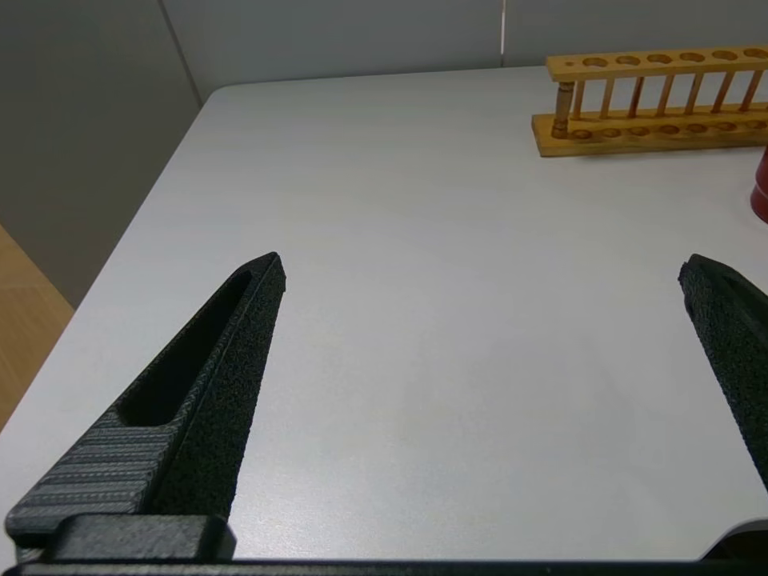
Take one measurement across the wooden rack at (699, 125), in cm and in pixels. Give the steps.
Real size ≈ 9.4 cm
Opposite edges: (661, 51), (665, 149)
Size in pixels = √((665 - 661)² + (149 - 51)²) = 98 px
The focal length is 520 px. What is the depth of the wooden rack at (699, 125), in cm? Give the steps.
Distance = focal length · real size / size in pixels = 520 · 9.4 / 98 = 49.9 cm
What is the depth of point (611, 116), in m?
0.527
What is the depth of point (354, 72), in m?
0.682
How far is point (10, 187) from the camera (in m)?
0.798
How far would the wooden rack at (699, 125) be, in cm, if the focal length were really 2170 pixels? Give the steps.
Distance = focal length · real size / size in pixels = 2170 · 9.4 / 98 = 208.1 cm
